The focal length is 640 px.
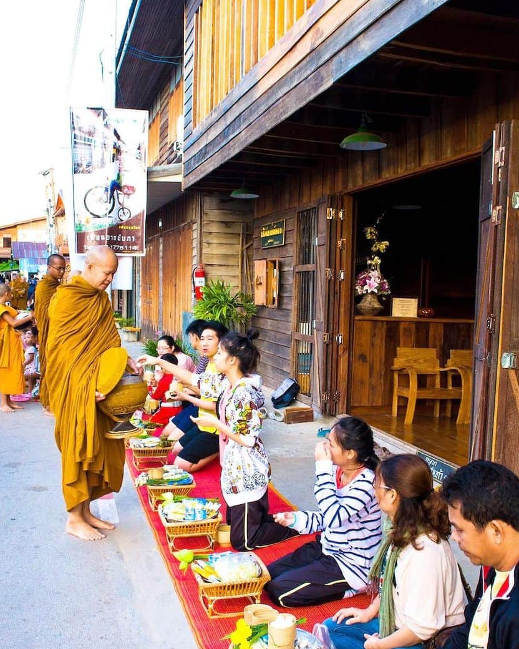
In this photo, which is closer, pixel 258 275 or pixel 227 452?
pixel 227 452

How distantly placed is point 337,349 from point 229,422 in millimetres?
3667

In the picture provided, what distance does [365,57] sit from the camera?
3.97m

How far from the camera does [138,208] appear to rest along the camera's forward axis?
32.2 feet

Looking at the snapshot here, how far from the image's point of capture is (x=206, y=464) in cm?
593

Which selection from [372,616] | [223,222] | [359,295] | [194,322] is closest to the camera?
[372,616]

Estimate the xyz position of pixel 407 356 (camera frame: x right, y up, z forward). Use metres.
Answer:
(1.83, -0.40, 7.93)

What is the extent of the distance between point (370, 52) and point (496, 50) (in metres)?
0.80

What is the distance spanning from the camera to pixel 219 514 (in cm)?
439

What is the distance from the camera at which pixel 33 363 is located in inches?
389

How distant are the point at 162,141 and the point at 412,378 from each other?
9.93 meters

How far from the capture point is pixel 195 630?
123 inches

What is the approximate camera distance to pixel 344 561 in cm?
336

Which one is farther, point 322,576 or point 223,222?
point 223,222

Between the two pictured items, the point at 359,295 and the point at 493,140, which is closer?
the point at 493,140

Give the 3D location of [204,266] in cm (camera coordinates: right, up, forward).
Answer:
(-92, 98, 1076)

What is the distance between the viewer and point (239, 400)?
13.1 ft

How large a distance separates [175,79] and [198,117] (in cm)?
498

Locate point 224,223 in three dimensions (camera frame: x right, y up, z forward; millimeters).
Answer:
(-597, 1696, 10807)

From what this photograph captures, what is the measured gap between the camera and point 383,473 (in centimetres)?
249

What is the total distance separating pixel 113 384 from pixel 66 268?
196 inches

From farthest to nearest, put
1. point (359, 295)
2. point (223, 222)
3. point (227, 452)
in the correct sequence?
point (223, 222), point (359, 295), point (227, 452)

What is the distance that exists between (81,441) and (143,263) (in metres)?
14.2
